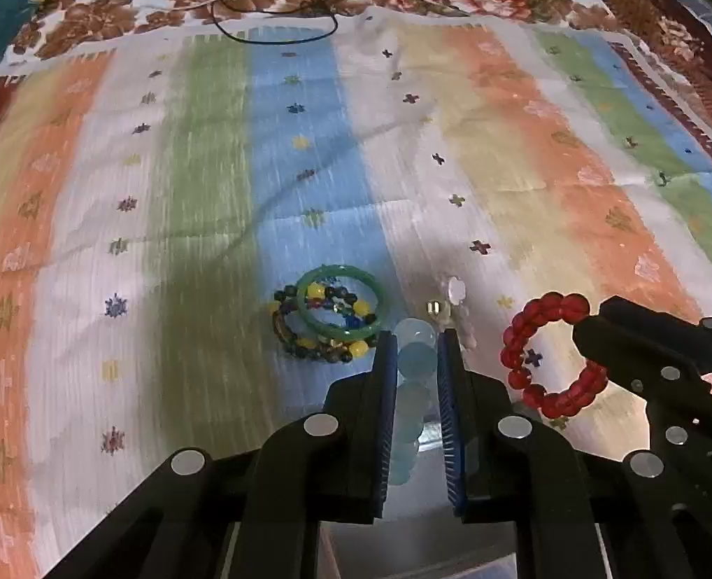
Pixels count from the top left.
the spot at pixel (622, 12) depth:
0.71 metres
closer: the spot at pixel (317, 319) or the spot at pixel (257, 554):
the spot at pixel (257, 554)
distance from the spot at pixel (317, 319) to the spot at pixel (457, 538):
0.19 metres
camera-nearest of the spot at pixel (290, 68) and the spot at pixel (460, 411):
the spot at pixel (460, 411)
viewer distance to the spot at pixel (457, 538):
0.25 metres
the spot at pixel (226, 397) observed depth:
0.29 metres
